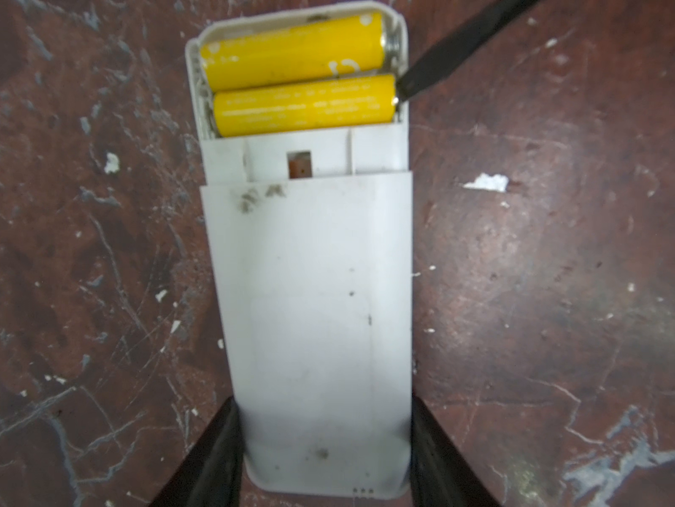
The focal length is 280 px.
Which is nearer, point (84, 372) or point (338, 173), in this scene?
point (338, 173)

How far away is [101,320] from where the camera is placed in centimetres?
10.2

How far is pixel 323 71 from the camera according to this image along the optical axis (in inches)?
2.58

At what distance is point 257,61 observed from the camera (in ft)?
0.213

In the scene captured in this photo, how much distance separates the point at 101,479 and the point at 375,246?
0.505 feet

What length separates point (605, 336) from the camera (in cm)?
8.6

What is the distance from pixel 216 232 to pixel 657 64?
114 mm

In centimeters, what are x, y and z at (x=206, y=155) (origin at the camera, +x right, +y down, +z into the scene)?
(-3.3, -2.3, 7.0)

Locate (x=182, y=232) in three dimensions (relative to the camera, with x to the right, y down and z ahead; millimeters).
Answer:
(-51, -6, 91)

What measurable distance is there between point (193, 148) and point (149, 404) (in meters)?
0.093

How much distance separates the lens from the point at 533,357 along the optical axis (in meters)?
0.090

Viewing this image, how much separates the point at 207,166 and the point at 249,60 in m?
0.025

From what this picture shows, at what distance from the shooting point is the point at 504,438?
97 mm

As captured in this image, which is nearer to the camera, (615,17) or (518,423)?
(615,17)

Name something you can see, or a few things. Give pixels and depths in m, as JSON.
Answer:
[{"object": "white remote", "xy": [307, 285], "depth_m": 0.071}]

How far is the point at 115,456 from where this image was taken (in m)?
0.116

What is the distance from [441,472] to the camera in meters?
0.068
